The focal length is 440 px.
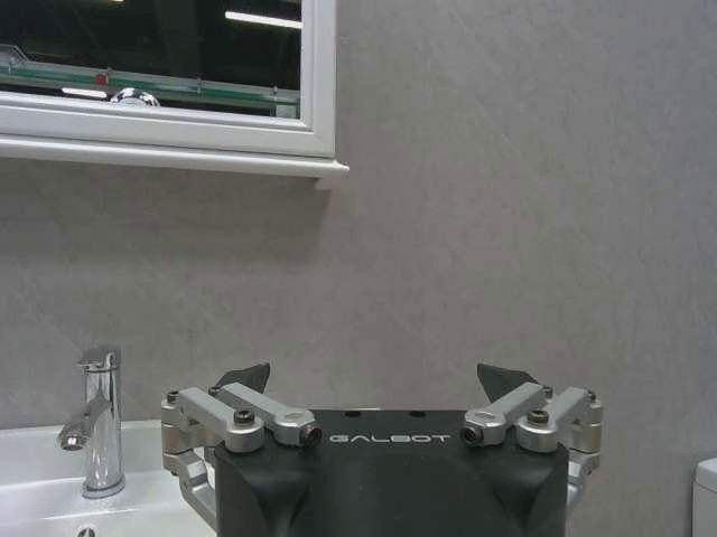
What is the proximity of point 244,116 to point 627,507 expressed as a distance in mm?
1009

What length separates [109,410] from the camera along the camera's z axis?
0.563 metres

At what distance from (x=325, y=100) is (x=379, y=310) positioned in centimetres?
34.2

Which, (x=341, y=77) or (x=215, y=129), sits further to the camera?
(x=341, y=77)

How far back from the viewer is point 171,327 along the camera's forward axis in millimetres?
663

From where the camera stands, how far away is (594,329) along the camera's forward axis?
850 millimetres

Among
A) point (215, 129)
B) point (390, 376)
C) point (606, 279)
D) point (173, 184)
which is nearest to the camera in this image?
point (215, 129)

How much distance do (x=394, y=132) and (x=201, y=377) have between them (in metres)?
0.509

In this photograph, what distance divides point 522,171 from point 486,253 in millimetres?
169

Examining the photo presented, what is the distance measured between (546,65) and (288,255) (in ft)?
1.981

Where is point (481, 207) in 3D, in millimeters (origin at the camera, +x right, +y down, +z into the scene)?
(228, -115, 787)

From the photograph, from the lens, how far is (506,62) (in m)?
0.802

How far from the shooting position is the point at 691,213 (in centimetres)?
91.1

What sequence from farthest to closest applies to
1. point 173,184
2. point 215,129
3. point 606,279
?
point 606,279 > point 173,184 > point 215,129

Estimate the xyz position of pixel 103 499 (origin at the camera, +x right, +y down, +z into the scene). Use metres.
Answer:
(-0.321, 0.293, 0.557)

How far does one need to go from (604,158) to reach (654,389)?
480 millimetres

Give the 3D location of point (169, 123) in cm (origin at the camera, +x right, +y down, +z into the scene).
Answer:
(-23.4, -18.9, 55.6)

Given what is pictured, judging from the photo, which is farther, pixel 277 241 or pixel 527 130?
pixel 527 130

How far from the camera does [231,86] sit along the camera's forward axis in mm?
612

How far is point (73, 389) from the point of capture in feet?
2.067

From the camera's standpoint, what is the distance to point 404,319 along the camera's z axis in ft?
2.469

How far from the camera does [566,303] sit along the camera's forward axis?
83.3cm
